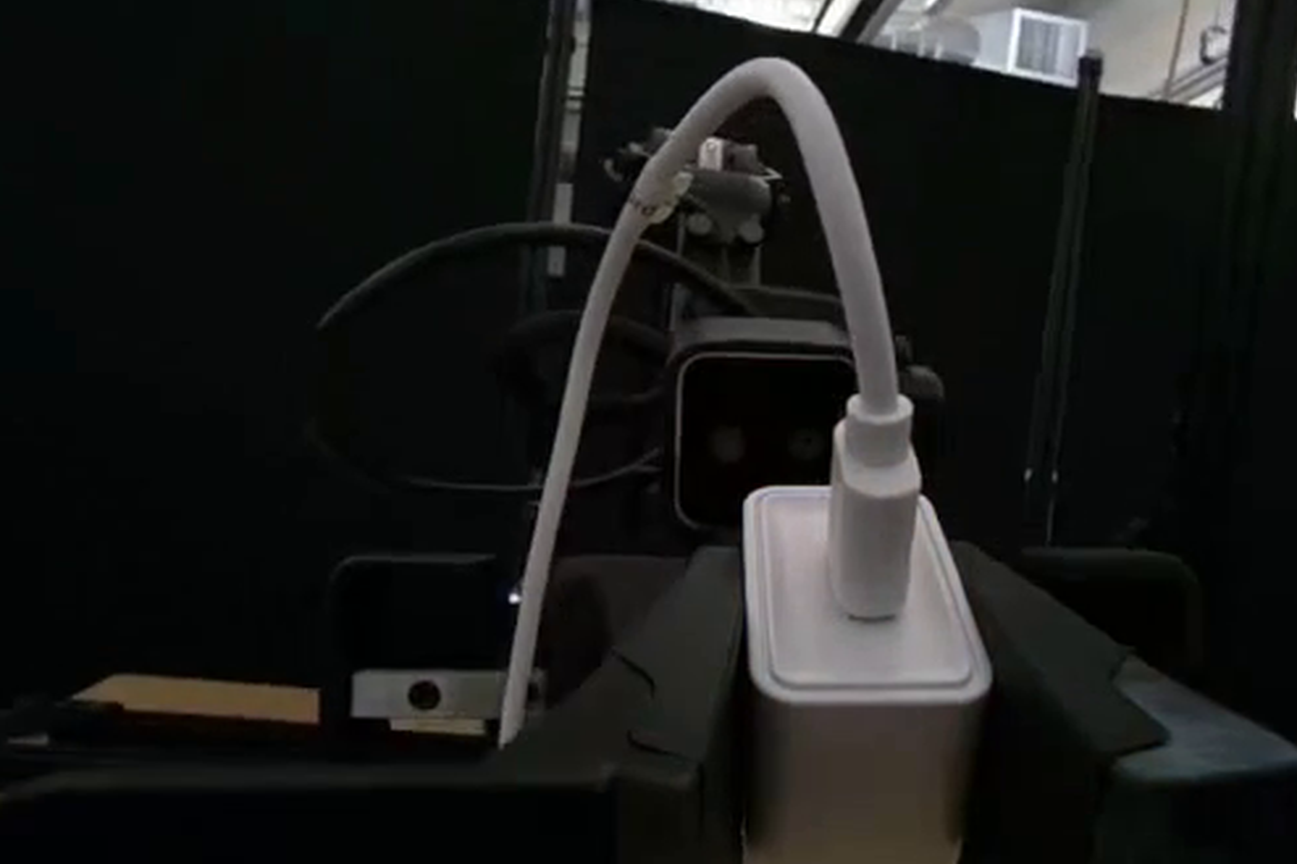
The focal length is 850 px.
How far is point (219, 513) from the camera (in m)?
1.038
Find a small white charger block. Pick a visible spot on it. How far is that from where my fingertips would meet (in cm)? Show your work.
Where the fingertips would meet: pixel (834, 582), depth ≈ 11.0 cm
Small white charger block: pixel (872, 686), depth ≈ 7.8 cm
Forward = object depth − fingertip depth = 7.8 − 11.0 = -3.2 cm
Right of the fingertips ≈ 0.1 cm
Down from the fingertips ≈ 0.4 cm
Total distance = √(forward² + right² + down²) = √((-3.2)² + 0.1² + 0.4²) = 3.2 cm
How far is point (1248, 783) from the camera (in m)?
0.044
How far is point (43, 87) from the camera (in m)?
1.016
